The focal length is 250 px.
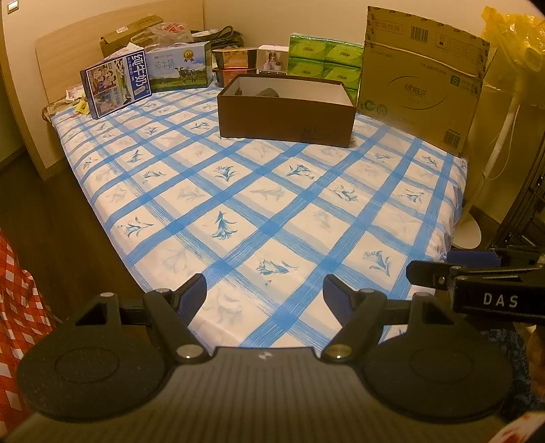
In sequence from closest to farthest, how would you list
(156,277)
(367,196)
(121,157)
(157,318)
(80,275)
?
(157,318) < (156,277) < (367,196) < (121,157) < (80,275)

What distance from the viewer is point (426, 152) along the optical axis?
0.635 meters

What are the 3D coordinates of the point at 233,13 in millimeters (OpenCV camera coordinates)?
(-225, -1473, 1406)

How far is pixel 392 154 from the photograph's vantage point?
0.612m

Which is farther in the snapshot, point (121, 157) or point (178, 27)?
point (178, 27)

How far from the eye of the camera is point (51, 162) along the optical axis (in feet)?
4.491

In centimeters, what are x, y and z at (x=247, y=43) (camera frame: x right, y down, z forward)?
(-12.6, -123.3, 151.2)

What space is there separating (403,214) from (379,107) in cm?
48.5

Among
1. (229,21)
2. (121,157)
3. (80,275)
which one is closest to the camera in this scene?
(121,157)

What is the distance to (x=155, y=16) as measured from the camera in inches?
47.09

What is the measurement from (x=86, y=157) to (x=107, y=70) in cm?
43.4

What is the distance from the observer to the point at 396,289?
0.336 meters

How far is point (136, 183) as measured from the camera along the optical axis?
50.8cm

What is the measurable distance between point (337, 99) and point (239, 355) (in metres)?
0.841

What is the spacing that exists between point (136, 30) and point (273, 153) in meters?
1.403

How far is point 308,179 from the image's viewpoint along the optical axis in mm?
522

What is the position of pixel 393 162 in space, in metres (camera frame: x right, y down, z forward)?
(0.330, -0.139, 0.586)

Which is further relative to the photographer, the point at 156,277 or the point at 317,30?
the point at 317,30

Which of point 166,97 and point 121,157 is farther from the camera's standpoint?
point 166,97

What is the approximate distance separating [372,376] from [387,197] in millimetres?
501

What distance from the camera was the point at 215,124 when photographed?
2.315ft

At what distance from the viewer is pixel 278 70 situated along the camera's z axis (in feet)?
2.806

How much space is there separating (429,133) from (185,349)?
2.858 ft
